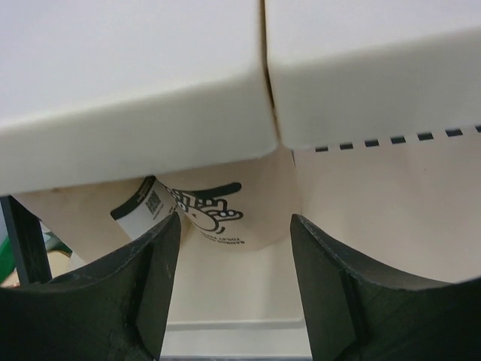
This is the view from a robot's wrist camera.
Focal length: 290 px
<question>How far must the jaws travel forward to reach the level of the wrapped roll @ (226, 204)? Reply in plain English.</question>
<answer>Along where the gripper points, the separation between its tips and the wrapped roll @ (226, 204) is 3.6 centimetres.</answer>
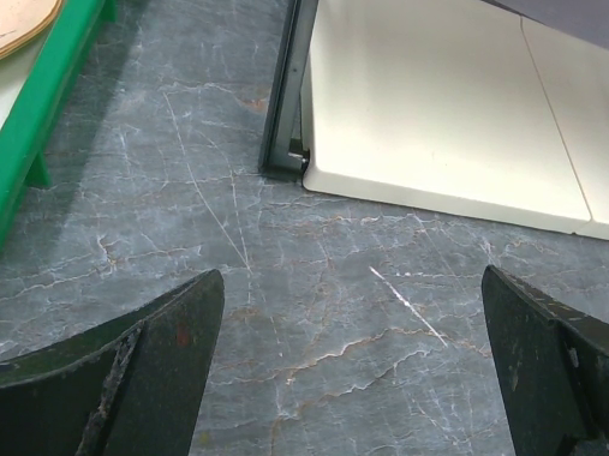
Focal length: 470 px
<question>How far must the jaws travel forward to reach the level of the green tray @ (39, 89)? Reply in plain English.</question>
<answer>Along where the gripper points, the separation between its tips and the green tray @ (39, 89) is 9.1 centimetres.</answer>
